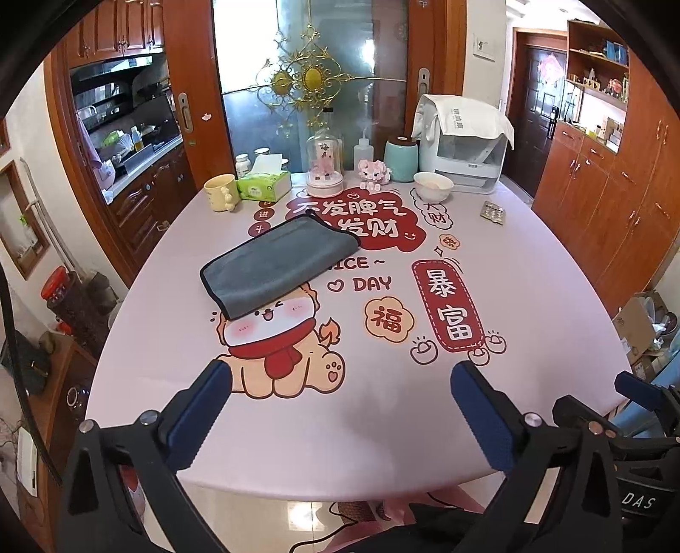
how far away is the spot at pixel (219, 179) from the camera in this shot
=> 26.2 inches
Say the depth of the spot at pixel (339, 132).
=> 29.7 inches
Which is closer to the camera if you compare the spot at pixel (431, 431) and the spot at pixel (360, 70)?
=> the spot at pixel (431, 431)
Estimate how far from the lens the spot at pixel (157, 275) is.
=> 20.2 inches
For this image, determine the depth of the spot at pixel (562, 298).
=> 17.2 inches
